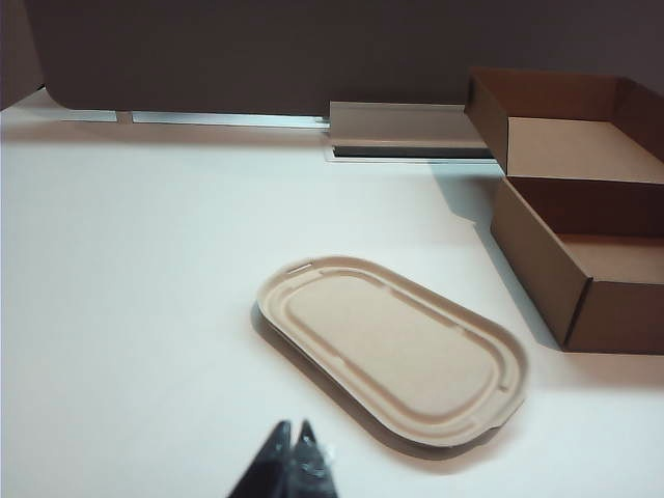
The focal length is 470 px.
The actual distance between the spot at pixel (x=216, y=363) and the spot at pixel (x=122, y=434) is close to 68 mm.
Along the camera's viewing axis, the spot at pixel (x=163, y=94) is 726 mm out.
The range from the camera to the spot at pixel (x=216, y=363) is 313 mm.
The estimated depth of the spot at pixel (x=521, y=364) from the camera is 310 mm.
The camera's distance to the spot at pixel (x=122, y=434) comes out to 263 mm.
